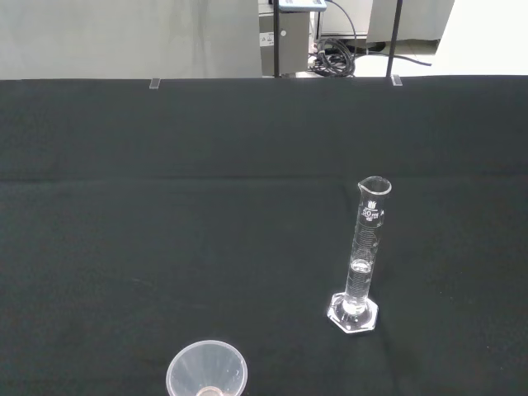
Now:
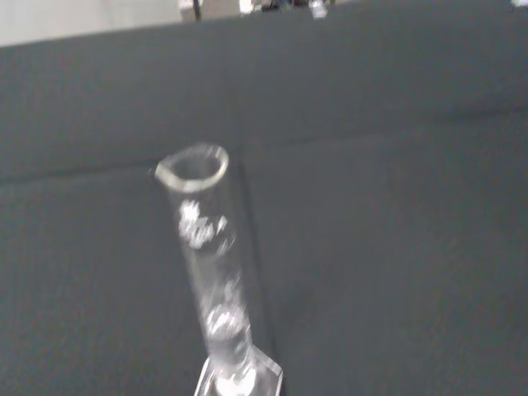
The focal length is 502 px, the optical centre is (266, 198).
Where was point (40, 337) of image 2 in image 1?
[231, 271]
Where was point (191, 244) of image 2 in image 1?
[368, 218]
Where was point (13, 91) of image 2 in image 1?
[181, 113]
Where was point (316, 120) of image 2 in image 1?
[397, 160]
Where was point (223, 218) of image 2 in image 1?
[383, 210]
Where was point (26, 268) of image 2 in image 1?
[215, 231]
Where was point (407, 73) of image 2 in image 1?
[463, 133]
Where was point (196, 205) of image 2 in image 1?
[375, 202]
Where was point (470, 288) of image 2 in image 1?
[494, 278]
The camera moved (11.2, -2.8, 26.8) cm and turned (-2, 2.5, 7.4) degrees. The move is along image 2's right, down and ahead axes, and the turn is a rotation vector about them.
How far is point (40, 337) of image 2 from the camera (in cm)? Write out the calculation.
Match in image 1: (231, 271)
Lens distortion: small
Without the rotation = (231, 271) rotated by (2, -2.5, -7.4) degrees = (218, 259)
Parallax in x = 218 - 40 = 178 px
Pixels from centre = 218 - 266 = -48 px
Depth = (focal length × move right - pixels from centre × move ahead) / parallax = (502 × 11.2 - (-48) × 26.8) / 178 = (5622.4 - (-1286.4)) / 178 = 6908.8 / 178 = 38.8 cm
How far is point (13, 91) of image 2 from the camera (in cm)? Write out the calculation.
Match in image 1: (181, 113)
Lens distortion: small
Without the rotation = (181, 113) rotated by (2, -2.5, -7.4) degrees = (146, 107)
Parallax in x = 146 - 13 = 133 px
Pixels from centre = 146 - 266 = -120 px
Depth = (focal length × move right - pixels from centre × move ahead) / parallax = (502 × 11.2 - (-120) × 26.8) / 133 = (5622.4 - (-3216)) / 133 = 8838.4 / 133 = 66.5 cm
